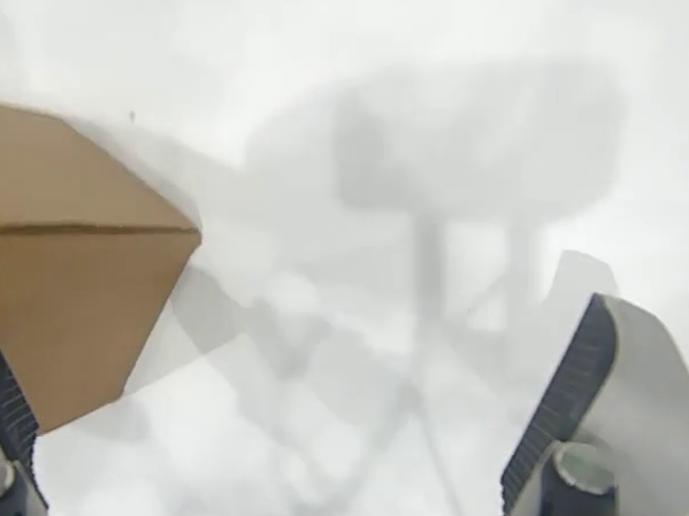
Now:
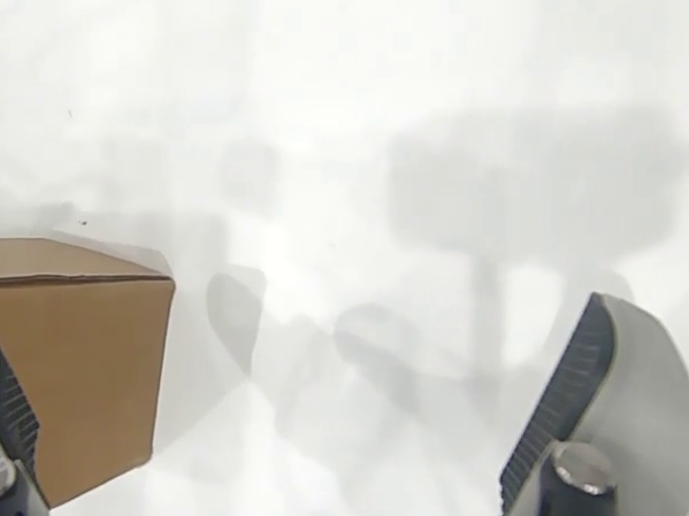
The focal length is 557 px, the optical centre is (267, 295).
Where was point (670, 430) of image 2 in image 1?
on the gripper
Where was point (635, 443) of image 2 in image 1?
on the gripper
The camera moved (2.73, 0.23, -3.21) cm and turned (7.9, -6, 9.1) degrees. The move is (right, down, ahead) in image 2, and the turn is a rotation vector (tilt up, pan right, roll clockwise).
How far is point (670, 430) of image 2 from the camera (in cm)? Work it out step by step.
Match in image 1: it moves with the camera, so can't triangulate
Depth by eye: about 7.2 cm
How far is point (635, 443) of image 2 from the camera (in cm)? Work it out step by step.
Match in image 1: it moves with the camera, so can't triangulate
Depth by eye: about 7.3 cm
